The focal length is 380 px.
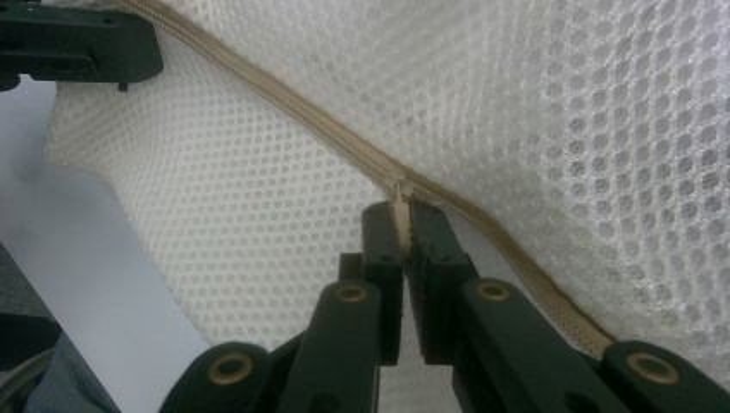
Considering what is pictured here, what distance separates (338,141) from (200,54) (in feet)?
0.195

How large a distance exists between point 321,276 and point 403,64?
63 millimetres

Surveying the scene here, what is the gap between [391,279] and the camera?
7.3 cm

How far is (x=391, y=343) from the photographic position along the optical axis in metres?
0.074

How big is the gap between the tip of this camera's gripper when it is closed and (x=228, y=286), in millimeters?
63

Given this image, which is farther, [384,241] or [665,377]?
[384,241]

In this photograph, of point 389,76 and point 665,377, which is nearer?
point 665,377

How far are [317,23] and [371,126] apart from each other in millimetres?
39

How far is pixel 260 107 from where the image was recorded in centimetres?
11.4

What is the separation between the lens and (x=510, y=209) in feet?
0.257

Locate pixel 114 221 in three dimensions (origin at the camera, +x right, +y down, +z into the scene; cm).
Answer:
(-12.8, 0.8, 19.1)

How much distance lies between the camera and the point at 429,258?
72 millimetres

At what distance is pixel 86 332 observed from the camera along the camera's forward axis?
178mm

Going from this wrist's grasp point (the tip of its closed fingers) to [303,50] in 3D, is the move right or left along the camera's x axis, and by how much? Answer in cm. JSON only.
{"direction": "left", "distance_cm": 2.7}

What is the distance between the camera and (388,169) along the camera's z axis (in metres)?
0.093

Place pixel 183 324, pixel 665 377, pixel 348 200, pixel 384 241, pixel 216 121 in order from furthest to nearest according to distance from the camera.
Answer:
1. pixel 183 324
2. pixel 216 121
3. pixel 348 200
4. pixel 384 241
5. pixel 665 377

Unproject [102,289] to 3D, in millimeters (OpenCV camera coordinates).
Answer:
(-129, 41, 182)

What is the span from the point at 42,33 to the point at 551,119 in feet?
0.480

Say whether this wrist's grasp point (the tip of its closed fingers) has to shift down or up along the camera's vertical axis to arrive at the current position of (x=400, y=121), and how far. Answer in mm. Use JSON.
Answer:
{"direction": "up", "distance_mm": 27}

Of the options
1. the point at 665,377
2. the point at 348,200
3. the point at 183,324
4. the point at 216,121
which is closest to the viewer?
the point at 665,377

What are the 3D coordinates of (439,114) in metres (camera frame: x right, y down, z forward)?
(0.020, -0.024, 0.098)

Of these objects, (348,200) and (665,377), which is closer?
(665,377)

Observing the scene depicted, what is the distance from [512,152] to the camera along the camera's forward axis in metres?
0.087

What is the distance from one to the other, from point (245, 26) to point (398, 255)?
0.088 meters

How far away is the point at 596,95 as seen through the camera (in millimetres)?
66

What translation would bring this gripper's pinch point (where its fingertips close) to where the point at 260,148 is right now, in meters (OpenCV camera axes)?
(-0.040, -0.024, 0.002)

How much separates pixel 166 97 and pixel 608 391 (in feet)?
0.500
